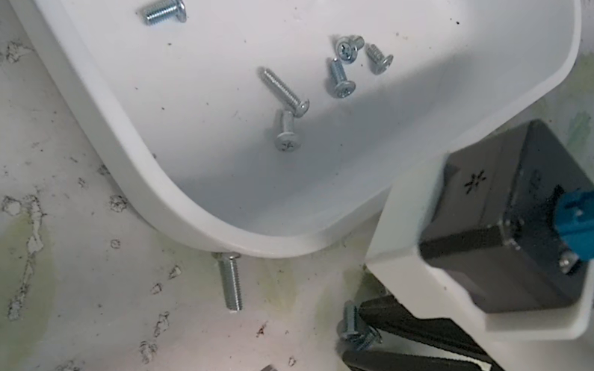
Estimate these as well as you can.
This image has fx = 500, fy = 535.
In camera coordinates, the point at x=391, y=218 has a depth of 136 millimeters.
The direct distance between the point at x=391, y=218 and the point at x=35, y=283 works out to 126 millimeters.
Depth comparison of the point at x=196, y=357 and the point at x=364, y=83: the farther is the point at x=364, y=83.
